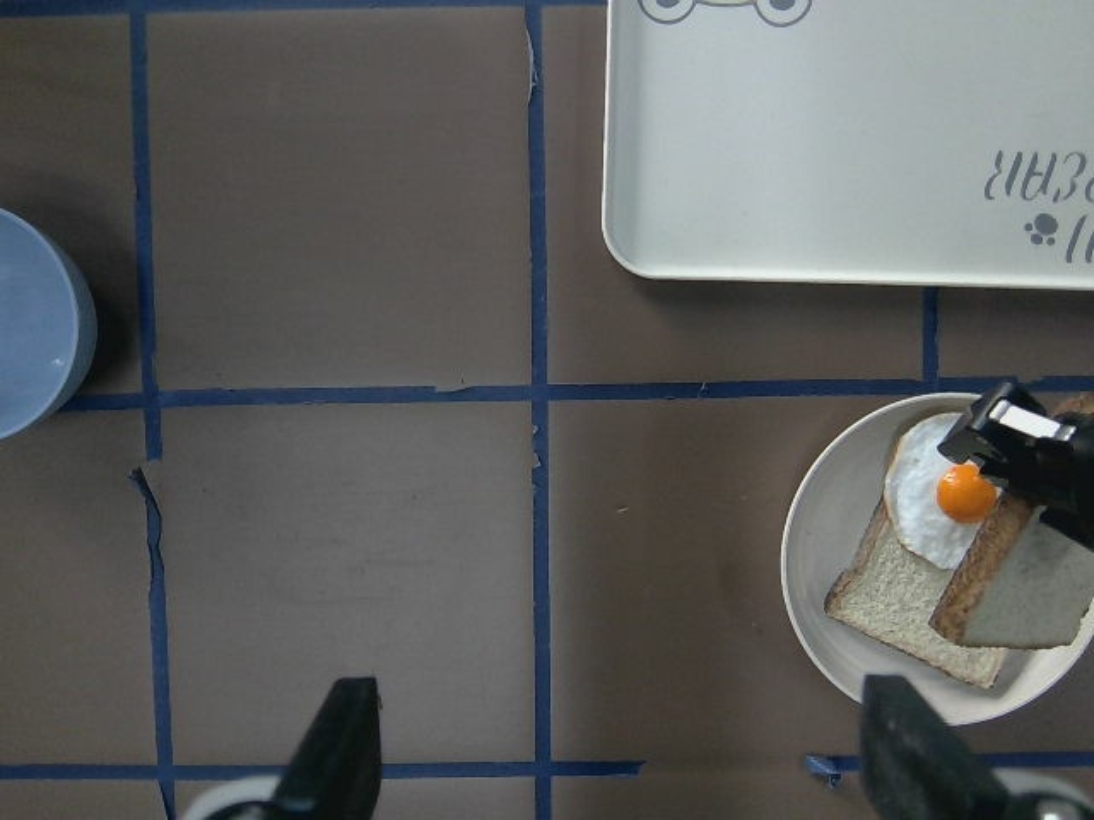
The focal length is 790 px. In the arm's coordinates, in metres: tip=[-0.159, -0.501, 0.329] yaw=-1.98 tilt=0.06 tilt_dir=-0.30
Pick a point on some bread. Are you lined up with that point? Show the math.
Bread: at (886, 593)
Where the gripper would land: (575, 480)
Error right in the image ~ 0.187 m
Error up in the image ~ -0.067 m
Image right, in the arm's axes = (cos(yaw), sin(yaw)) = (cos(-1.98), sin(-1.98)) = (-0.398, -0.917)
Image up, in the arm's axes = (-sin(yaw), cos(yaw)) = (0.917, -0.398)
Move = error right * image right + error up * image up = 0.187 * (-0.398, -0.917) + (-0.067) * (0.917, -0.398) = (-0.136, -0.145) m
Target = tip + move = (-0.159, -0.501) + (-0.136, -0.145) = (-0.295, -0.646) m
Length of the move = sqrt((-0.136)**2 + (-0.145)**2) = 0.199 m
Lined up (within 0.02 m)? 0.199 >= 0.02, so no
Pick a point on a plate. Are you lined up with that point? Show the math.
Plate: at (838, 496)
Where the gripper would land: (575, 480)
Error right in the image ~ 0.162 m
Error up in the image ~ -0.009 m
Image right, in the arm's axes = (cos(yaw), sin(yaw)) = (cos(-1.98), sin(-1.98)) = (-0.398, -0.917)
Image up, in the arm's axes = (-sin(yaw), cos(yaw)) = (0.917, -0.398)
Move = error right * image right + error up * image up = 0.162 * (-0.398, -0.917) + (-0.009) * (0.917, -0.398) = (-0.073, -0.145) m
Target = tip + move = (-0.159, -0.501) + (-0.073, -0.145) = (-0.232, -0.646) m
Length of the move = sqrt((-0.073)**2 + (-0.145)**2) = 0.162 m
Lined up (within 0.02 m)? 0.162 >= 0.02, so no
